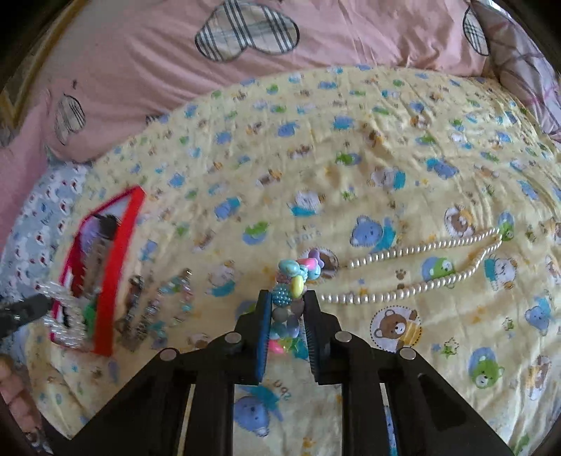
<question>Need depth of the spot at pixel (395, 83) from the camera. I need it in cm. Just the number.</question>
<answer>26.5</answer>
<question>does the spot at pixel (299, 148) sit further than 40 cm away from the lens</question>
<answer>no</answer>
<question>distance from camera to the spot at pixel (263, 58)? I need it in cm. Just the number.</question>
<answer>31.5</answer>
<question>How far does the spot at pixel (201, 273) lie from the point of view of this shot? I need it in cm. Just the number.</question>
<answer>18.3</answer>
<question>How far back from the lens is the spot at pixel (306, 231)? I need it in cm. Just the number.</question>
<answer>17.3</answer>
